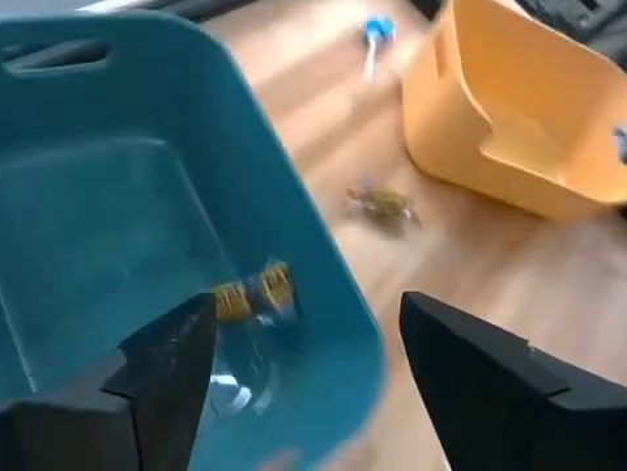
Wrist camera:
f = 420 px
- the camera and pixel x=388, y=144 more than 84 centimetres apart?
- no
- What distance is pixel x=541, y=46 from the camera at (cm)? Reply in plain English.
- Looking through the camera, pixel x=541, y=46 is about 39.2 centimetres away.
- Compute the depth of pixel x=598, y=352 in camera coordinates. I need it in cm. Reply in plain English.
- The range from the camera to pixel x=598, y=352 is 36.0 centimetres.
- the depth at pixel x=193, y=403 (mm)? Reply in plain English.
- The z-distance from the camera to pixel x=193, y=403 is 84 millimetres.
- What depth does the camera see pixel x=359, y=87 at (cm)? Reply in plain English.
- The distance between the lens and pixel x=359, y=87 is 36.9 centimetres.
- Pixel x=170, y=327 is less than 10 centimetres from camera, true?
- yes
